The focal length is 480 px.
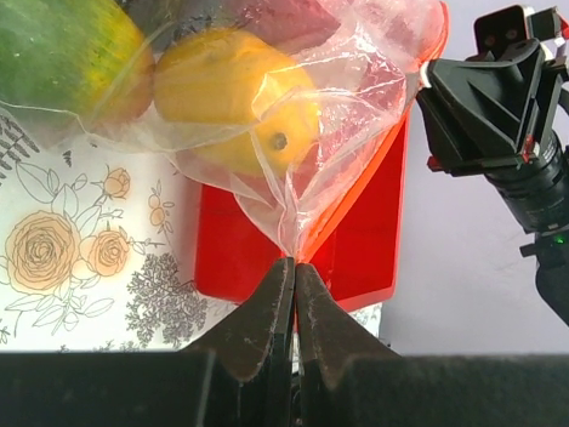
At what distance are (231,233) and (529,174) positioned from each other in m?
0.221

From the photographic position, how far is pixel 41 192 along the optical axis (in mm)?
232

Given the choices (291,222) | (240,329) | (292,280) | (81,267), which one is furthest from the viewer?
(81,267)

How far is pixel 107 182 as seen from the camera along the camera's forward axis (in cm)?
26.6

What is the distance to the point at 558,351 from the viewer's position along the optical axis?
0.711 m

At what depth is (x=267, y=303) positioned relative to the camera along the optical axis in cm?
10.4

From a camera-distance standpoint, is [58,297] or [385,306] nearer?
[58,297]

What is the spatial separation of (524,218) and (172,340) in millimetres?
291

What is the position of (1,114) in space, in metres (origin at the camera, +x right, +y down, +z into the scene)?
(-0.125, -0.044, 0.213)

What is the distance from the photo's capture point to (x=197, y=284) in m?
0.340

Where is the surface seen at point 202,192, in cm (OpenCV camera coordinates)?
(-5.8, -1.5, 33.9)

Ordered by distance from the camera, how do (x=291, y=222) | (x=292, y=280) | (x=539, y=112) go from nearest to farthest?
(x=292, y=280) < (x=291, y=222) < (x=539, y=112)

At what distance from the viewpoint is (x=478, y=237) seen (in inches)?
30.69

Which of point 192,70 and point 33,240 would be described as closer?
point 192,70

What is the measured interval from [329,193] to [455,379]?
122 mm

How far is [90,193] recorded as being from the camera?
25.7cm

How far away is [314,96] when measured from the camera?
0.498 feet

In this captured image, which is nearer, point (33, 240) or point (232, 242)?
point (33, 240)

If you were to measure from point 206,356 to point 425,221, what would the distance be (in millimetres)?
826

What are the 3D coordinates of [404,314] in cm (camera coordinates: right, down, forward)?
(21.1, 17.7, 82.6)

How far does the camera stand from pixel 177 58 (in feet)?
0.519

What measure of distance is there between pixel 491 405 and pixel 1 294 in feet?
0.774

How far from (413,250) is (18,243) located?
0.699m
